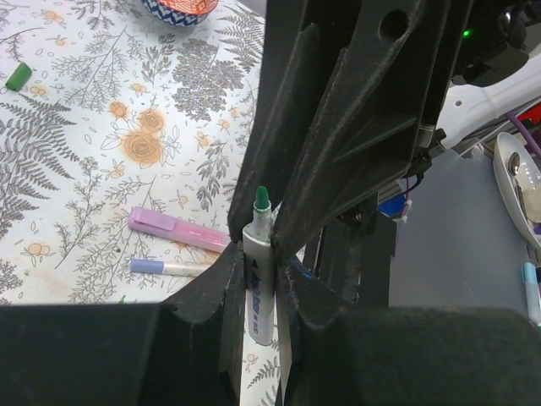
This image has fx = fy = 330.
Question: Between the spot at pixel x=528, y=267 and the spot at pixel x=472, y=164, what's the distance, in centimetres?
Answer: Approximately 24.2 cm.

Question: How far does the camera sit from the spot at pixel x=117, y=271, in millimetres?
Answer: It's roughly 319 mm from the lens.

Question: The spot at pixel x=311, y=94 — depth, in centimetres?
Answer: Its depth is about 12.5 cm.

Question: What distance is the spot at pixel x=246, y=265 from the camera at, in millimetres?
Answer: I'd say 118 mm.

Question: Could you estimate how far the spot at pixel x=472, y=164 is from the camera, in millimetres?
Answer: The camera is 743 mm from the spot at pixel x=472, y=164.

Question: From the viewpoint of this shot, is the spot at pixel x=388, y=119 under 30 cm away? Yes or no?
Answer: yes

